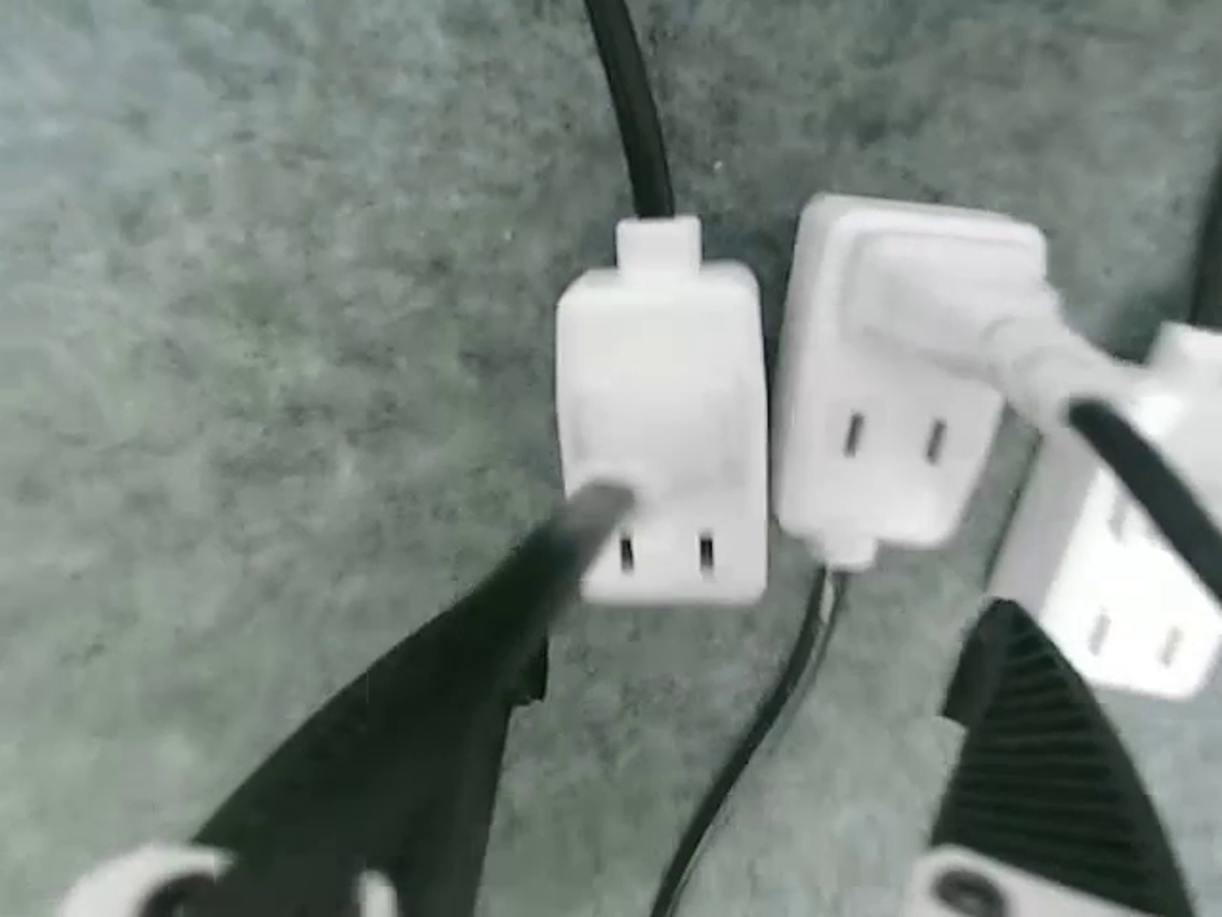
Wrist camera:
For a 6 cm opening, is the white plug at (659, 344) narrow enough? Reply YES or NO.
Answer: YES
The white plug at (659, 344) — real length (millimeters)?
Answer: 55
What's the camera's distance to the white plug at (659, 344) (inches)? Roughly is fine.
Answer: 5
